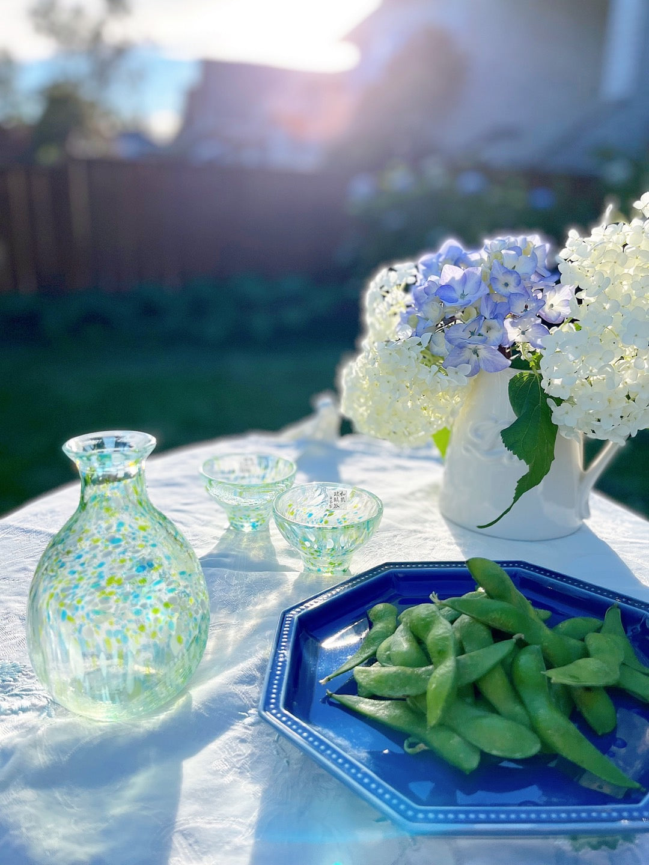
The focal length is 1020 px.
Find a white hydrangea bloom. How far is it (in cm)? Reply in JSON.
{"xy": [399, 393], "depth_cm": 64.2}
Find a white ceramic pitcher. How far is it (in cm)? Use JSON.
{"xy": [502, 471], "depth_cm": 65.6}
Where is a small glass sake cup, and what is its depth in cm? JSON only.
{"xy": [327, 522], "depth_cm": 64.4}
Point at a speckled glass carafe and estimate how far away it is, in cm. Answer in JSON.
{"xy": [115, 591], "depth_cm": 48.1}
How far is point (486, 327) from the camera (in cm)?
61.0
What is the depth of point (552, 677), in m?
0.473
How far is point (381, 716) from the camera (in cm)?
47.5
